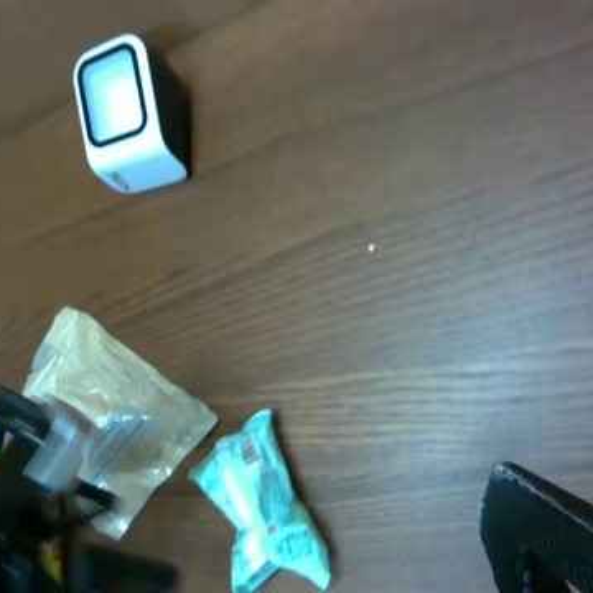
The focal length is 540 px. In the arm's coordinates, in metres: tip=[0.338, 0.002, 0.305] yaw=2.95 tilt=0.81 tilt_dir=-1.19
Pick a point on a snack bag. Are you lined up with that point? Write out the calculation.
Snack bag: pixel (242, 478)
Where the gripper would land if it went straight down: (447, 438)
Gap right in the image ≈ -0.143 m
Gap up in the image ≈ -0.032 m
Image right, in the arm's axes = (cos(yaw), sin(yaw)) = (cos(2.95), sin(2.95)) = (-0.982, 0.190)
Image up, in the arm's axes = (-sin(yaw), cos(yaw)) = (-0.190, -0.982)
Move = gap right * image right + gap up * image up = -0.143 * (-0.982, 0.190) + (-0.032) * (-0.190, -0.982) = (0.147, 0.004) m
Goal = tip + move = (0.338, 0.002) + (0.147, 0.004) = (0.485, 0.006) m
Length of the move = sqrt(0.147^2 + 0.004^2) = 0.147 m
Lined up (within 0.02 m)? 0.147 >= 0.02, so no
